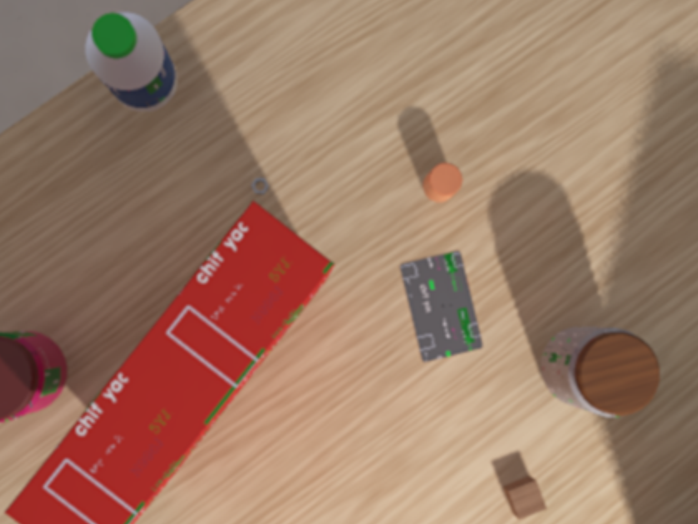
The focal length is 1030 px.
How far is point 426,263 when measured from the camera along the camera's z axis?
876 millimetres

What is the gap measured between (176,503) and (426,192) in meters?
0.332

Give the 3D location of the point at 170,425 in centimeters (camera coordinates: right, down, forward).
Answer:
(-9.5, 8.6, 54.8)

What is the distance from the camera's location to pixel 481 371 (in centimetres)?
87.4

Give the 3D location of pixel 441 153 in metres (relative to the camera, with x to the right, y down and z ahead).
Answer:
(0.079, -0.093, 0.883)

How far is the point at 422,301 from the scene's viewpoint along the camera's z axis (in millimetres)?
874

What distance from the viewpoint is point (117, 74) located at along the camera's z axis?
765mm

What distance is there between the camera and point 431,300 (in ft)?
2.870

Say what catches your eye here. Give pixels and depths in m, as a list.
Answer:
- cylinder (442, 182): 0.836 m
- card (441, 306): 0.875 m
- bottle (132, 60): 0.757 m

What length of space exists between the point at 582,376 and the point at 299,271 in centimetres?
29.6

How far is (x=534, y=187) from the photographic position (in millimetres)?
884

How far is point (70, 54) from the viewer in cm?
179.7

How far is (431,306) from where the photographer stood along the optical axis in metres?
0.874

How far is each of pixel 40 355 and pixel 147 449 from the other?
271 mm
